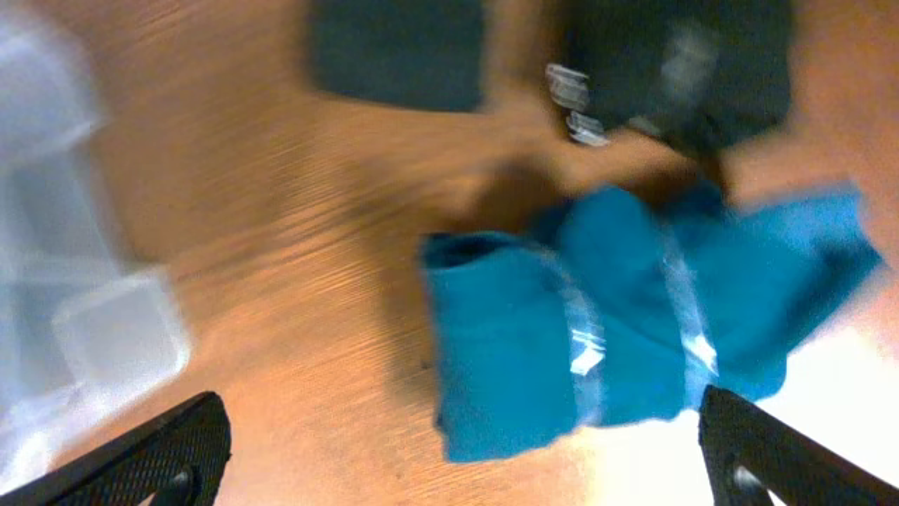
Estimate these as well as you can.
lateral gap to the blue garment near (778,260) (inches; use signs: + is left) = -6.6
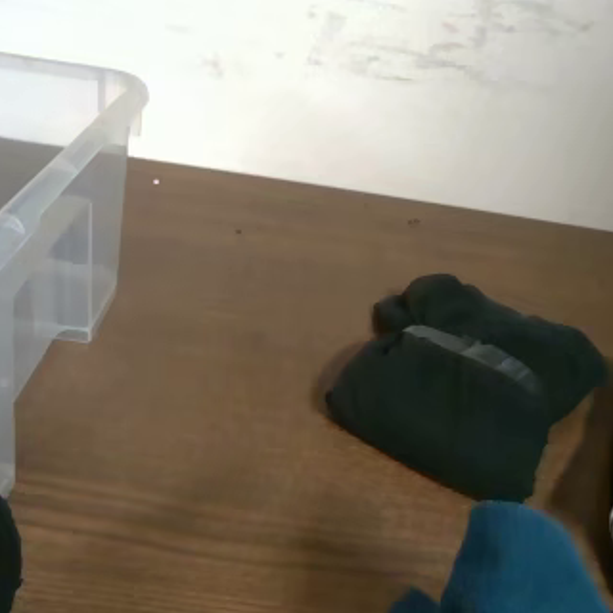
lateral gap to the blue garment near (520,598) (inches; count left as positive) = -2.1
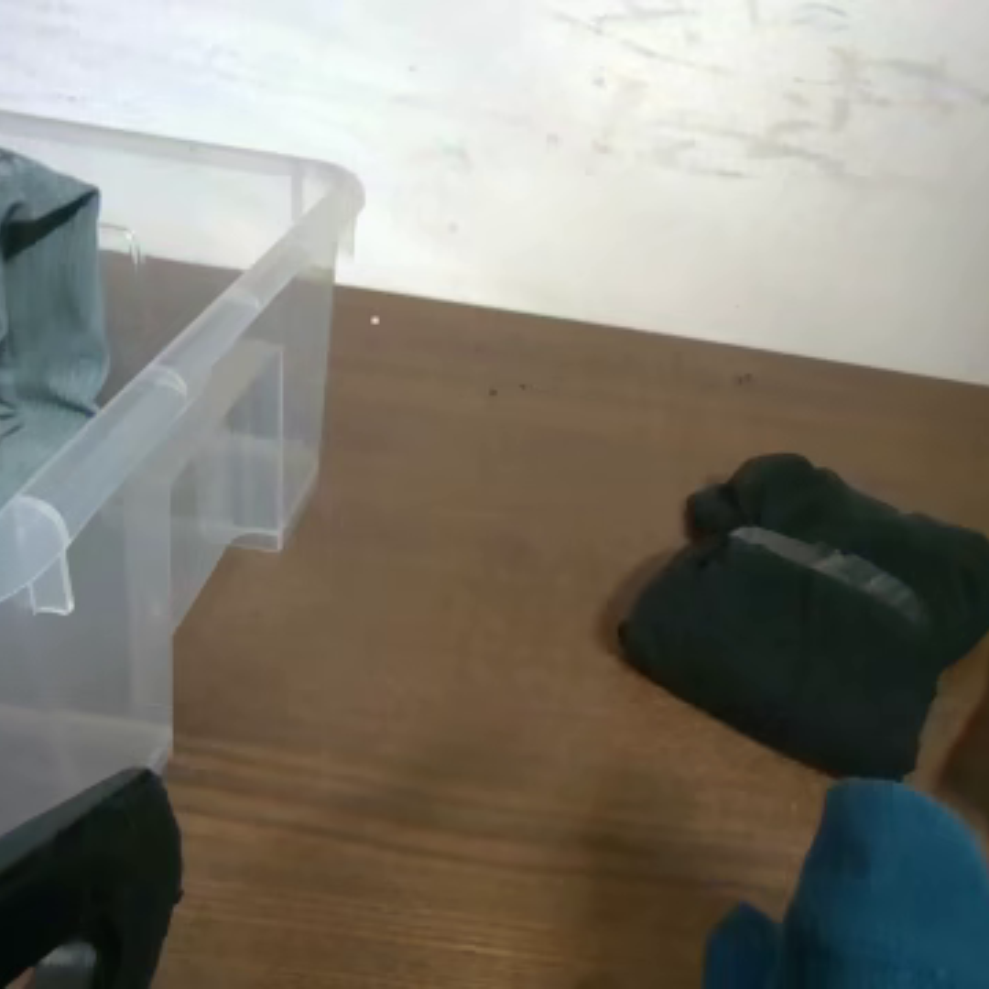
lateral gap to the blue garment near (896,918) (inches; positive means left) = -2.1
